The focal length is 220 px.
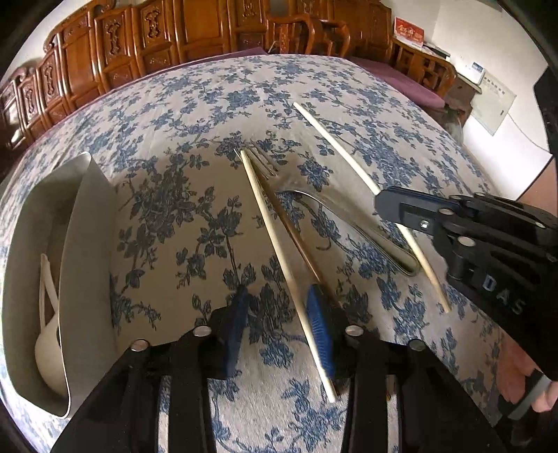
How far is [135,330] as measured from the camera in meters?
0.111

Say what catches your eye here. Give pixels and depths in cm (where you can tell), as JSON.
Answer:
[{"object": "brown chopstick", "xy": [300, 240], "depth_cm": 14.4}, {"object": "metal fork", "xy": [349, 216], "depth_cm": 16.3}, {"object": "steel tray", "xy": [87, 244]}]

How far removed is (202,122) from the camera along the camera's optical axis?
22.3cm

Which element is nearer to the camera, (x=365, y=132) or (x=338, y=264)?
(x=338, y=264)

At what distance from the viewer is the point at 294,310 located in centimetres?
12.7

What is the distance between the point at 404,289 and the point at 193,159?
0.217 meters

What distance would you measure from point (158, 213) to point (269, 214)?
93 millimetres

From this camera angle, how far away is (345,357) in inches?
2.71

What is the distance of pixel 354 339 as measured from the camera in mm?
72

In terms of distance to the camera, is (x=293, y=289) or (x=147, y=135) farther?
(x=147, y=135)

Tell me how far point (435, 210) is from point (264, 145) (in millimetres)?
166

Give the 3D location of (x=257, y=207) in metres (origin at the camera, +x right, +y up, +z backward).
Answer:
(-0.016, 0.022, -0.163)

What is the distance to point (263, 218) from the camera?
0.494 ft

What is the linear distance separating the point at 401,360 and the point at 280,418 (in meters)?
0.081

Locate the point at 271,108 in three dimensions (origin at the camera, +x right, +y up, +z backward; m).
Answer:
(-0.009, 0.165, -0.240)

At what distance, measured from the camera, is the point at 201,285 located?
0.131 m

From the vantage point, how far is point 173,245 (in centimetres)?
14.4

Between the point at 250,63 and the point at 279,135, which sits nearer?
the point at 279,135
